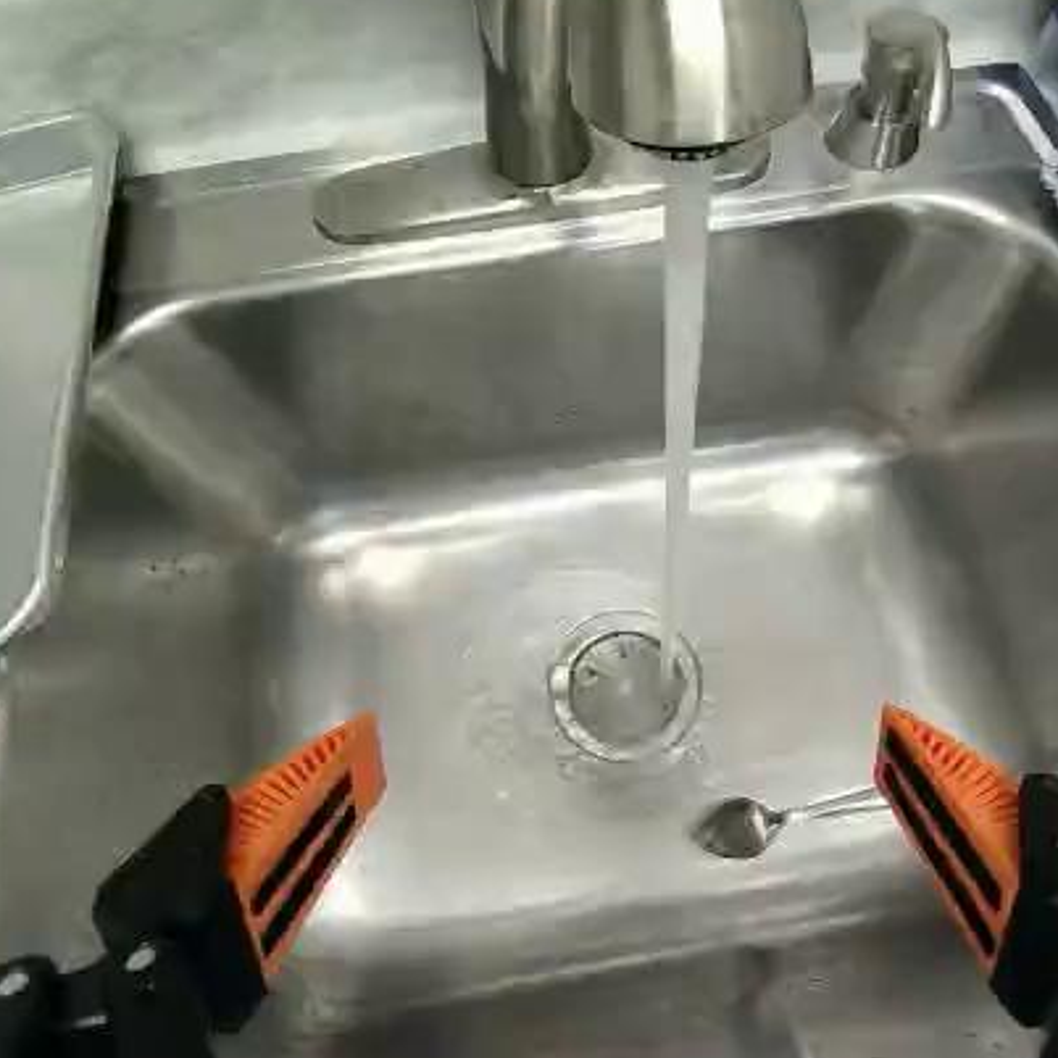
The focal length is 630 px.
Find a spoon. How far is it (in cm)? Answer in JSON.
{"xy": [740, 827], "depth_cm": 43.8}
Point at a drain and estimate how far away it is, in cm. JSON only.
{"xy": [611, 709], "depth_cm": 46.9}
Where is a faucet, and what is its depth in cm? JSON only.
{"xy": [654, 32], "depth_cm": 12.0}
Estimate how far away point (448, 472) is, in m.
0.48
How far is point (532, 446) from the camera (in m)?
0.47
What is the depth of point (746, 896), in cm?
42.0
